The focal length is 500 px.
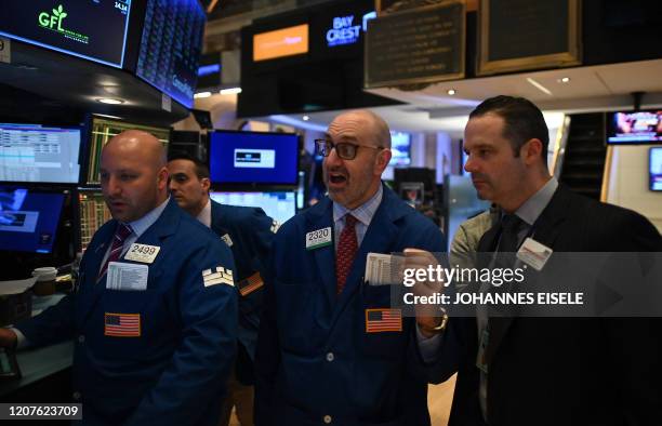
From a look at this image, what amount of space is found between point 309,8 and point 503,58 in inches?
210

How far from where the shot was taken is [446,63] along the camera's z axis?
6.68 m

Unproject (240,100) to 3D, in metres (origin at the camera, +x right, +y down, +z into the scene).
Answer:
(-2.05, -2.56, 11.40)

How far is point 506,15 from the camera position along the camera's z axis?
6.07m

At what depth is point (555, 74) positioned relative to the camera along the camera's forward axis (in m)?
6.43

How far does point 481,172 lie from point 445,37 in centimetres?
569

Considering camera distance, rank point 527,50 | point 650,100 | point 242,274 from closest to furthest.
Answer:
point 242,274, point 527,50, point 650,100

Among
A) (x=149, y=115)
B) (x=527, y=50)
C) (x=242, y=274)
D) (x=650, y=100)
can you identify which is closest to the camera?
(x=242, y=274)

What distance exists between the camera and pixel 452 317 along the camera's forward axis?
59.6 inches

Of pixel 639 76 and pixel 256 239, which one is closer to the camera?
pixel 256 239

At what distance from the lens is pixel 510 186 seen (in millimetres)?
1460

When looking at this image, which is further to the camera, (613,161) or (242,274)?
(613,161)

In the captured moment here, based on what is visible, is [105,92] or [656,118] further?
[656,118]

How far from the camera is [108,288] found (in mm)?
1635

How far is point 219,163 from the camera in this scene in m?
3.94

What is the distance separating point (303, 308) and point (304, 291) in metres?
0.06

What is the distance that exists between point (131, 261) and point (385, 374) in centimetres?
90

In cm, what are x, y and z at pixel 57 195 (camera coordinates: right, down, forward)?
(-132, -9, 242)

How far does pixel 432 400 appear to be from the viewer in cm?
385

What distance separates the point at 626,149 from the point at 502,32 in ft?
11.3

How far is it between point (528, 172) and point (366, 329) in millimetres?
684

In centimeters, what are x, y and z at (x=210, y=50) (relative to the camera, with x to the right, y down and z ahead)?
(-324, -437, 1351)

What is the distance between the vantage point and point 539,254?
132cm
